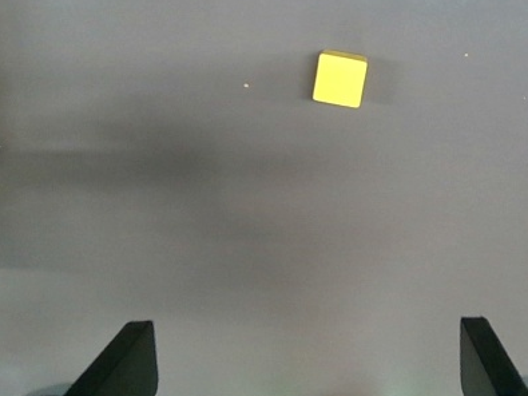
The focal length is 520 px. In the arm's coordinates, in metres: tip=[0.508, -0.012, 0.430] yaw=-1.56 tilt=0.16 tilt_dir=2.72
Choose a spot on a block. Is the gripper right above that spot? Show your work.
Block: at (340, 79)
Where the gripper would land: (353, 102)
Error right in the image ≈ -0.013 m
Error up in the image ≈ 0.023 m
Image right, in the arm's axes = (cos(yaw), sin(yaw)) = (cos(-1.56), sin(-1.56)) = (0.011, -1.000)
Image up, in the arm's axes = (-sin(yaw), cos(yaw)) = (1.000, 0.011)
Move = error right × image right + error up × image up = -0.013 × (0.011, -1.000) + 0.023 × (1.000, 0.011) = (0.023, 0.013) m
New position = tip + move = (0.508, -0.012) + (0.023, 0.013) = (0.531, 0.001) m
Length of the move = √(0.023² + 0.013²) = 0.026 m
Lined up (within 0.02 m)? 0.026 ≥ 0.02, so no
